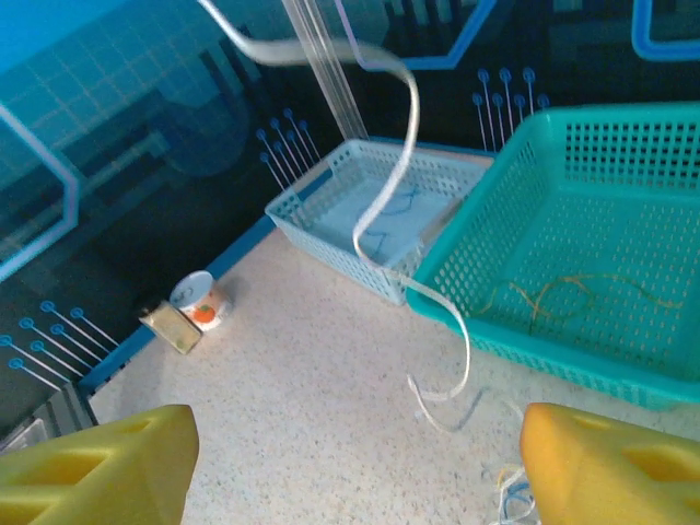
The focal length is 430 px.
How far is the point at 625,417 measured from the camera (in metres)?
0.37

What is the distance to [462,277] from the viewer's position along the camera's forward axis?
1.555ft

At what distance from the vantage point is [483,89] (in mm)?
663

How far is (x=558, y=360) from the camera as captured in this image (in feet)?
1.05

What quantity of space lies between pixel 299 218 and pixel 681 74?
1.785ft

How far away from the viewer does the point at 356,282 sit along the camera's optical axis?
622 millimetres

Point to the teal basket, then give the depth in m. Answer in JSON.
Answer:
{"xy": [569, 197], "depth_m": 0.571}

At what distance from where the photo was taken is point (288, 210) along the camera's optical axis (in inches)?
28.26

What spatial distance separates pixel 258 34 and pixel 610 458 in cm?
85.0

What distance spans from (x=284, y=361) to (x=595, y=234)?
1.379 ft

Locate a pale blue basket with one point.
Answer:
(328,236)

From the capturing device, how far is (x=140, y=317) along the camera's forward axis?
1.976ft

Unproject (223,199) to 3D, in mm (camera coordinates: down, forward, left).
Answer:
(-127, 808, 242)

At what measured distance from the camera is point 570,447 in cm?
7.4

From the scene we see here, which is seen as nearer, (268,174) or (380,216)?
(380,216)

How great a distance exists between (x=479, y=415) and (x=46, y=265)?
0.65 meters

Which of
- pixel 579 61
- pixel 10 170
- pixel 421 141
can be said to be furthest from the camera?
pixel 421 141

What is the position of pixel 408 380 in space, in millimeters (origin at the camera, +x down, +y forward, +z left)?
(127, 480, -64)

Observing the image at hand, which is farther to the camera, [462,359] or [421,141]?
[421,141]

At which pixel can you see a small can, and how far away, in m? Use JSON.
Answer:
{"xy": [197, 301], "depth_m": 0.632}
